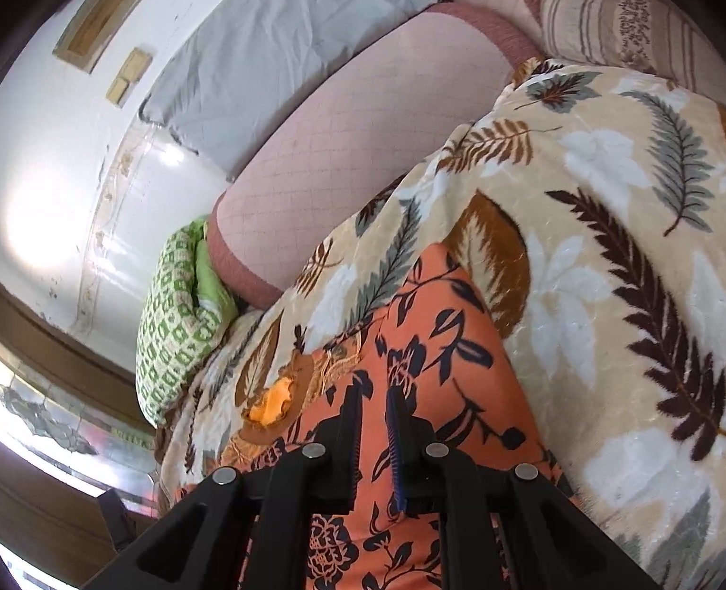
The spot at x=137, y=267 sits 78.3 centimetres from the camera.
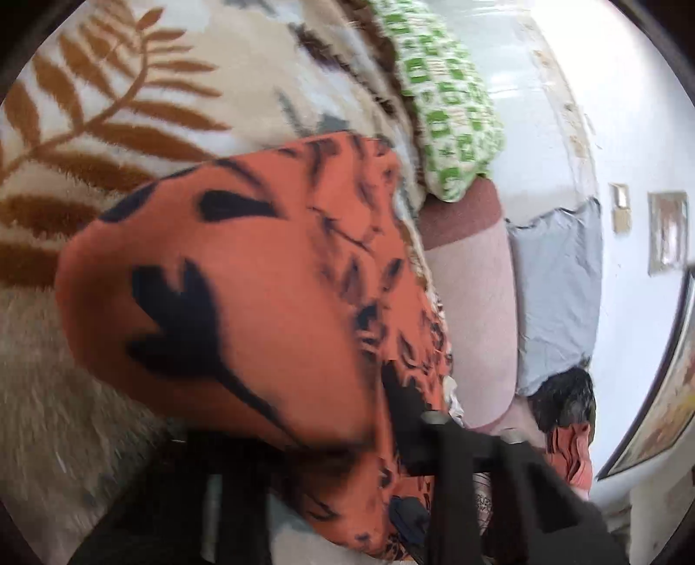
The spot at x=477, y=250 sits 50.2 centimetres from the camera.
